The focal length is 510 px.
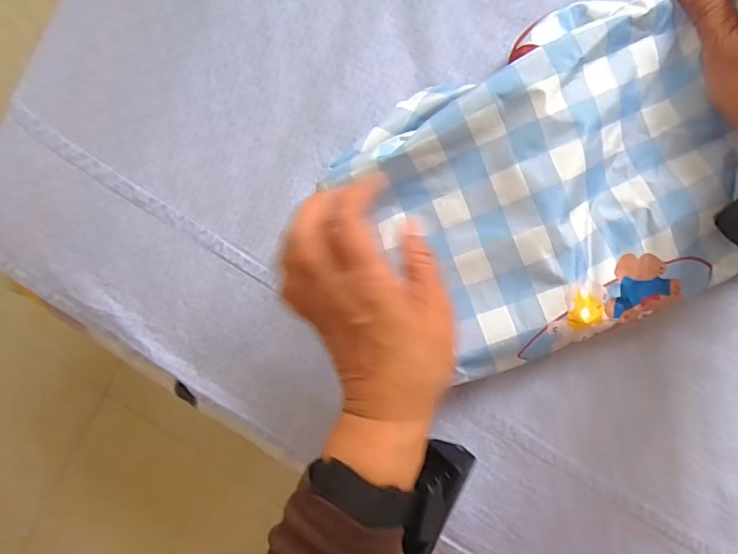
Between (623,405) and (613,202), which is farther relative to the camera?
(623,405)

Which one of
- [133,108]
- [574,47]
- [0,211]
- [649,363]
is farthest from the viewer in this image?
[0,211]

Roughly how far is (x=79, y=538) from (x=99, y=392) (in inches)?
13.89

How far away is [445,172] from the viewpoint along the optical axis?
337mm

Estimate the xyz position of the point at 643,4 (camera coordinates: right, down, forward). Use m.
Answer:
(0.175, -0.173, 0.310)

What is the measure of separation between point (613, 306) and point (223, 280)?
294mm

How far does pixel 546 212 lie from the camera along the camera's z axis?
31.4 cm

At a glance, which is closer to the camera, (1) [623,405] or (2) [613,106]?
(2) [613,106]

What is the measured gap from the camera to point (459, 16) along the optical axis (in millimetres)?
377

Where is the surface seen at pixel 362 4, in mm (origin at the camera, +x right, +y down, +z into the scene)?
(-2, -204, 389)

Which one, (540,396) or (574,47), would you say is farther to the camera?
(540,396)

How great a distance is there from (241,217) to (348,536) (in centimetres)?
25.2

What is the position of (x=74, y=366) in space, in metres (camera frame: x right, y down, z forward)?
(-0.558, 0.173, 1.060)

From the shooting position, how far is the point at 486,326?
1.084ft

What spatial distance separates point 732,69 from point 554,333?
190 mm

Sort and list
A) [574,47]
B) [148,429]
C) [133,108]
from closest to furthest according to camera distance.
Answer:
1. [574,47]
2. [133,108]
3. [148,429]

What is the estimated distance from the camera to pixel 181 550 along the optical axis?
1252mm

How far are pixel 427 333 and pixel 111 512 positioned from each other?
3.828 ft

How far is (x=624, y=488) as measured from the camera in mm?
381

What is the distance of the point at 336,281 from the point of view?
28.1cm

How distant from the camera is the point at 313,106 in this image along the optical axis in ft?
1.324

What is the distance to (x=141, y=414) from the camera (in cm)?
111.4

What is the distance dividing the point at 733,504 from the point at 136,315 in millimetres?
501
